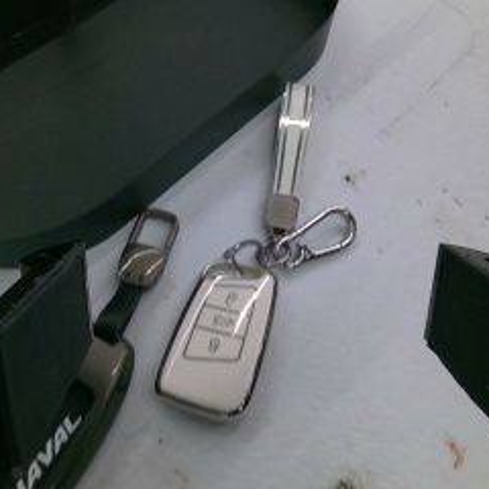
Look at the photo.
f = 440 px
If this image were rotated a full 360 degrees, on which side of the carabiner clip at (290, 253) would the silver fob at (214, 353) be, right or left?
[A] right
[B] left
[B] left
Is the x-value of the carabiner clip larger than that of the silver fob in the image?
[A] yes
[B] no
[A] yes
